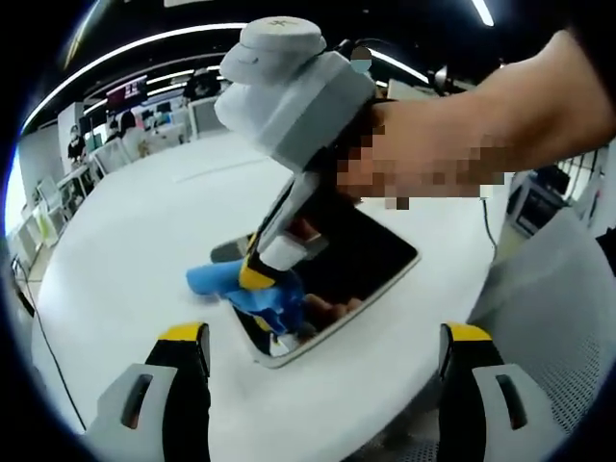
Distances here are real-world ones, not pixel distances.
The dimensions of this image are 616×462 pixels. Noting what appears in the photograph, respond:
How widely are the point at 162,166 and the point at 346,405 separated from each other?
0.816m

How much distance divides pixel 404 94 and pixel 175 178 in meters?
1.352

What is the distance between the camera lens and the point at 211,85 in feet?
5.248

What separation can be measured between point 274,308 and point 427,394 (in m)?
0.154

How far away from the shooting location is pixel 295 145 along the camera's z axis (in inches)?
3.35

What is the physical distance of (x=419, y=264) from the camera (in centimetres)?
24.1

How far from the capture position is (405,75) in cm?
387.9

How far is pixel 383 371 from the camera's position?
138mm

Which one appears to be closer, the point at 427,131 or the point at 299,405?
the point at 427,131

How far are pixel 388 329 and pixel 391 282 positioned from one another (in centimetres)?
5.8

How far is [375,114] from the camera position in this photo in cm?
9.0

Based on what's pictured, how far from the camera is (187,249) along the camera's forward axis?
9.18 inches

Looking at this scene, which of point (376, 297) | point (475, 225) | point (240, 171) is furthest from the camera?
point (240, 171)

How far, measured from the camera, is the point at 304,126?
0.263 ft

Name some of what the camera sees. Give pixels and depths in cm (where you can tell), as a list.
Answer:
- crumpled blue cleaning cloth (252,295): 17.1 cm
- dark rectangular mirror (361,265)
- white round table (125,260)

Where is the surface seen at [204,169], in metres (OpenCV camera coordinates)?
(-0.309, -0.179, 0.472)

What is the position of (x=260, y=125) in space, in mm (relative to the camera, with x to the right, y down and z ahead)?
(-27, -51, 82)

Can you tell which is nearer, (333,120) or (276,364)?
(333,120)
